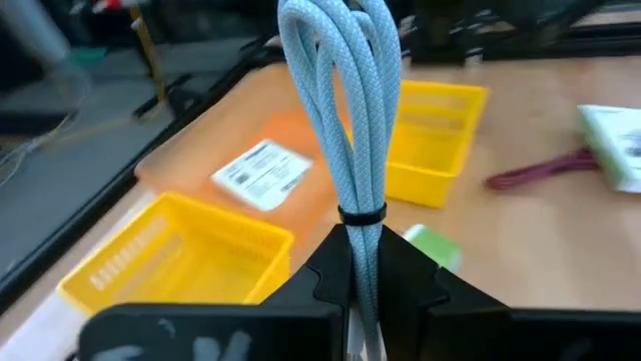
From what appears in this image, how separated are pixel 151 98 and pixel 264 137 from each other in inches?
113.83

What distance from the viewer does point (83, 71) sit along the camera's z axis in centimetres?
378.0

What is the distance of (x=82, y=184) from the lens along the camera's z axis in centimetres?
205.2

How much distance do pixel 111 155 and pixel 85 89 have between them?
172.9 centimetres

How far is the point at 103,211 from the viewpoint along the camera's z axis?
391 millimetres

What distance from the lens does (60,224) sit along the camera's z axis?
14.22 inches

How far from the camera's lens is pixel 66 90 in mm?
3449

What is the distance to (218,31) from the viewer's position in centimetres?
331.6

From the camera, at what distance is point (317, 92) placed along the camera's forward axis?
0.083 metres

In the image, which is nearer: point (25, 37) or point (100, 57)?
point (25, 37)

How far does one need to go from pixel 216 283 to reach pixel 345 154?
0.775 ft

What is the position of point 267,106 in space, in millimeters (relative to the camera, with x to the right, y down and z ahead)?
(-82, -114, 479)

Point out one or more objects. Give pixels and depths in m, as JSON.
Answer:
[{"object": "orange tray", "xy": [190, 150], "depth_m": 0.382}, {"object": "white label", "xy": [262, 172], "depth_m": 0.366}, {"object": "yellow plastic bin", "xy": [432, 140], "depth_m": 0.382}]

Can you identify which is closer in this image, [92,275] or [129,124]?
[92,275]

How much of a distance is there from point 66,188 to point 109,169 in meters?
0.270

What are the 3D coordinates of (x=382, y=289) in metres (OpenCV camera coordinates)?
(0.015, 0.028, 0.085)

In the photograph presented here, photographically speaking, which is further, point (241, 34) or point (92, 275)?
point (241, 34)

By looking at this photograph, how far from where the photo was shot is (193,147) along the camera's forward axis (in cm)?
38.7
